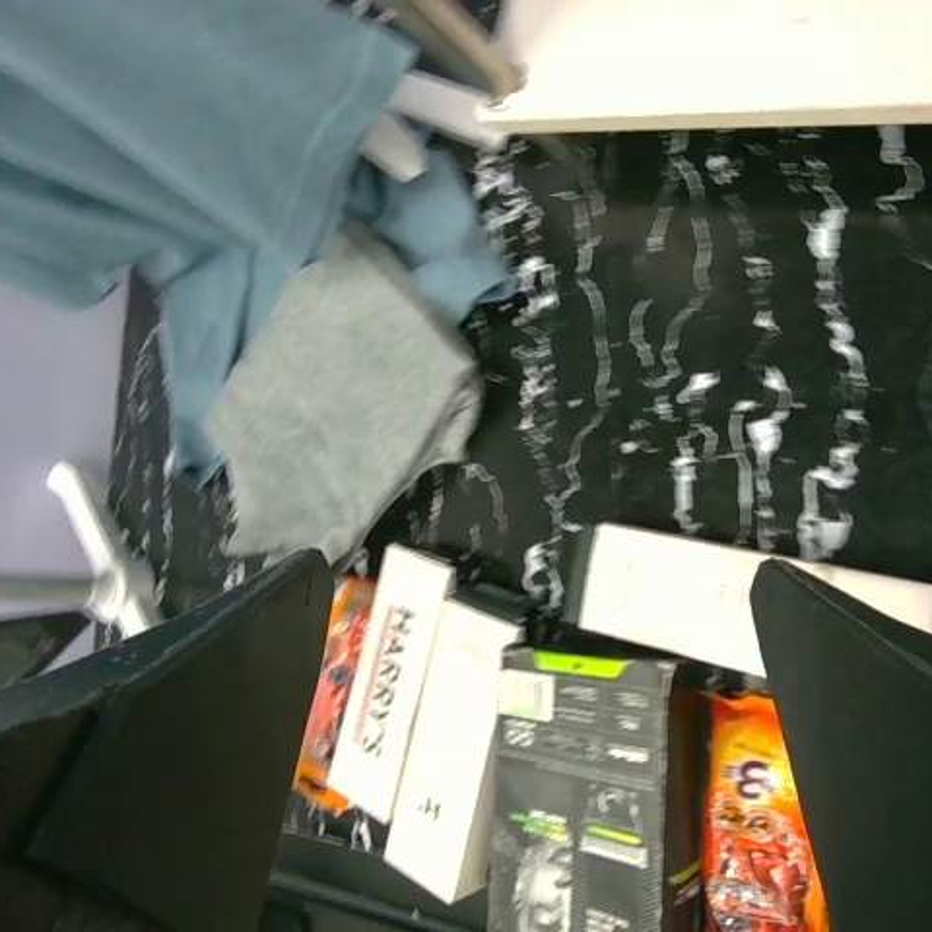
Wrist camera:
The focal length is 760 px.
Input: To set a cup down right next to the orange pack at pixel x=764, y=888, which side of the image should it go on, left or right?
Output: Right.
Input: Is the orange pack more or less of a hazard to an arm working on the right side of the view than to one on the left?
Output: More.
